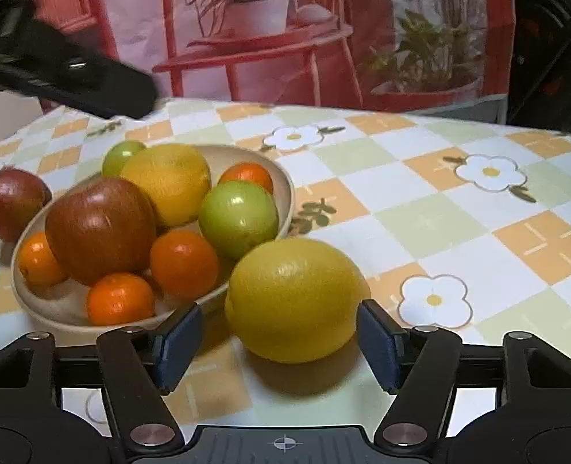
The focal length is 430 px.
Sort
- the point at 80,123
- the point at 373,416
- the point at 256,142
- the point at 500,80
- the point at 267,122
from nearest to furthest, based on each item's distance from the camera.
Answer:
the point at 373,416, the point at 256,142, the point at 267,122, the point at 80,123, the point at 500,80

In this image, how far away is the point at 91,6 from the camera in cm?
73.8

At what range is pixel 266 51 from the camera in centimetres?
90.7

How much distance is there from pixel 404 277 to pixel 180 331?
0.15 m

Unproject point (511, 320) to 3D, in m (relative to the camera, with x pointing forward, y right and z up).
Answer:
(0.193, 0.114, -0.046)

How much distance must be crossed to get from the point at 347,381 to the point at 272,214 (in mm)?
101

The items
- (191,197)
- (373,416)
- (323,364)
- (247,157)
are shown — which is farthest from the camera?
(247,157)

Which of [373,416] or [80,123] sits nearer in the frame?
[373,416]

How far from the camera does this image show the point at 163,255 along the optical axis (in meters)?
0.22

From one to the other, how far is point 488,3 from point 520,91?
0.32m

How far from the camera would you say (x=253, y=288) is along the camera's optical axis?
0.17 meters

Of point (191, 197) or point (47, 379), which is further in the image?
point (191, 197)

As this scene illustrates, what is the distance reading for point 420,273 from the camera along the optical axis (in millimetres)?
231

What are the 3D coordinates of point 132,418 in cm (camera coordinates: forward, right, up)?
(6.3, -2.5, -3.1)

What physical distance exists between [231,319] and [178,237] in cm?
6.9

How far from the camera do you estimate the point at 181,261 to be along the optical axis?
0.22 m

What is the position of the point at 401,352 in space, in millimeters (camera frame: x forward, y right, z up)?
(99, 28, -29)

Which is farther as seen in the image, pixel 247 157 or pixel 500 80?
pixel 500 80

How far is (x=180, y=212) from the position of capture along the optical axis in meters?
0.27

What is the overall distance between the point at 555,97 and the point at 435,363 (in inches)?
50.46

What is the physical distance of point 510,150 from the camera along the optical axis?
328 millimetres

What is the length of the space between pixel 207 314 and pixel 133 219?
0.218ft

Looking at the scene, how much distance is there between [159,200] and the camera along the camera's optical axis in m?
0.26
